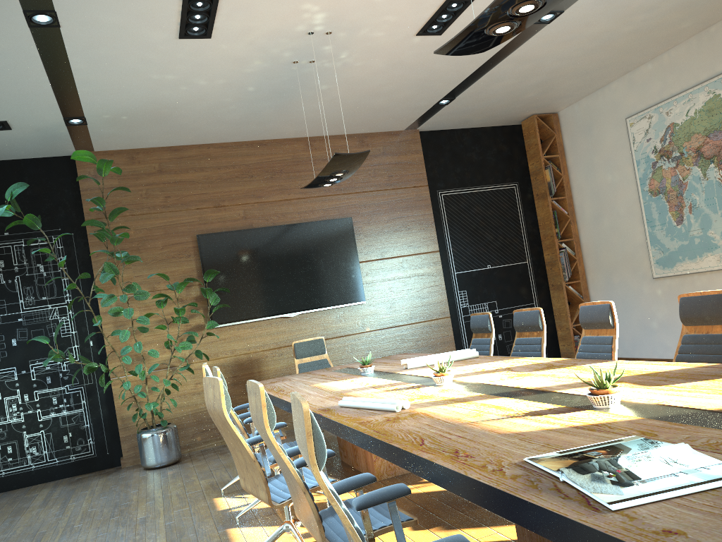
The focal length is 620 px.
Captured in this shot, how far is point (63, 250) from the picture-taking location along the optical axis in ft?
24.0

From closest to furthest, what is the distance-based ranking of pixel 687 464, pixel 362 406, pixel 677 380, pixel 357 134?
pixel 687 464 < pixel 677 380 < pixel 362 406 < pixel 357 134

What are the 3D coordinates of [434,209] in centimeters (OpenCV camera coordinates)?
(105, -128, 889)

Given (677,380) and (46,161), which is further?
(46,161)

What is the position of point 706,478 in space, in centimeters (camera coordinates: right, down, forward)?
(85, 44, 154)

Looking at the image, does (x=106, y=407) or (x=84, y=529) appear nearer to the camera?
(x=84, y=529)

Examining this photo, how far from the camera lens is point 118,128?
677 cm

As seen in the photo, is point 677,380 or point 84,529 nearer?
point 677,380

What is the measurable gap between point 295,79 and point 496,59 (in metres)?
2.15

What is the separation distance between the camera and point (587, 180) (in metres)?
8.77

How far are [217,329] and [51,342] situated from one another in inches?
73.8

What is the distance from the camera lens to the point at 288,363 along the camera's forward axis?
7967 mm

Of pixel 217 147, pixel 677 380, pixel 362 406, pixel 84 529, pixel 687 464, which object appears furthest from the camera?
pixel 217 147

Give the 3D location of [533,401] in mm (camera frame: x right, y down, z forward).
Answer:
(821, 482, 2976)

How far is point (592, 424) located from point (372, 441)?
936 mm

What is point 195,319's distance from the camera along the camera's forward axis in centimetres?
764

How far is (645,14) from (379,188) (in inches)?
147

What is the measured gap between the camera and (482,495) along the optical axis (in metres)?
1.86

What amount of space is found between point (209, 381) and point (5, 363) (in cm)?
472

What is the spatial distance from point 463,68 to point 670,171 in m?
2.83

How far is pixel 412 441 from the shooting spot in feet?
8.32

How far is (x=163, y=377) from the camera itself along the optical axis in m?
7.47

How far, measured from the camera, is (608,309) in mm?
4573
